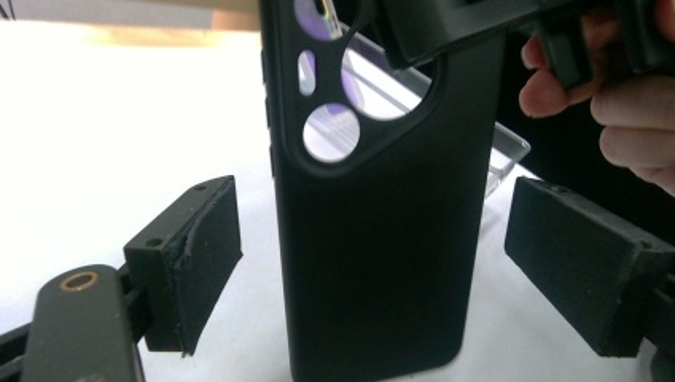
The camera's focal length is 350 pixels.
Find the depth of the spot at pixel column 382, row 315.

13.1 cm

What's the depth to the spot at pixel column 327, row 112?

38.0 cm

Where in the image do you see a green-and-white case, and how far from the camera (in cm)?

Not in view

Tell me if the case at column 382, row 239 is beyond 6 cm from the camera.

Yes

